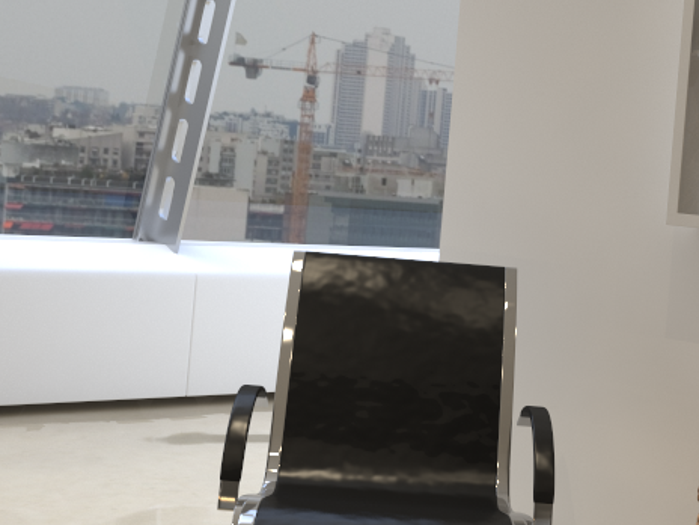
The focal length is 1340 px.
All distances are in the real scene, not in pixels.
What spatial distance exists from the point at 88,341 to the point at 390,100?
2.15 m

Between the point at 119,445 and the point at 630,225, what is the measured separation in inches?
102

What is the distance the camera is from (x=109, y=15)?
6.18 meters

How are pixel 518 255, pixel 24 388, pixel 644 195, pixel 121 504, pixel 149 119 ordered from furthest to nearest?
pixel 149 119, pixel 24 388, pixel 121 504, pixel 518 255, pixel 644 195

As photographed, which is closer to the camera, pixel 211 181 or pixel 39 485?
pixel 39 485

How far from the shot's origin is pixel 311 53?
269 inches

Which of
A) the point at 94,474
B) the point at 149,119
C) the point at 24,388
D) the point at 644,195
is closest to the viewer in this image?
the point at 644,195

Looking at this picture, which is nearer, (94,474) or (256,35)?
(94,474)

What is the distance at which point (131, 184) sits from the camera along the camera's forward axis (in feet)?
21.6

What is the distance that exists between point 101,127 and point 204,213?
754mm

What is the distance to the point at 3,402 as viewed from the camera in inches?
232

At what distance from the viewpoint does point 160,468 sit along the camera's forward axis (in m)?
5.19

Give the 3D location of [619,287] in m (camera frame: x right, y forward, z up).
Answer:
(0.77, 3.78, -0.07)

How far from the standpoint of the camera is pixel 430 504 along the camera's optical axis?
333 cm

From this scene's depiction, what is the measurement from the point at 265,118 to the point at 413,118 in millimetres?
923

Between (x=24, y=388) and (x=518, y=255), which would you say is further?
(x=24, y=388)

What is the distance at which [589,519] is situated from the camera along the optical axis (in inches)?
152

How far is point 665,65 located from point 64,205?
3566mm

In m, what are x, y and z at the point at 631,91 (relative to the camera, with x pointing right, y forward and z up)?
(0.81, 3.75, 0.49)

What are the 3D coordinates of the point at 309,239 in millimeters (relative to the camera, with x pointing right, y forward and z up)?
(-212, 7281, 129)

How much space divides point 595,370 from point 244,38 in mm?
3323

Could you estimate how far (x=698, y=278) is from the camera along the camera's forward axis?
361cm

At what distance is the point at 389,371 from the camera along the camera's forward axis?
11.7 ft
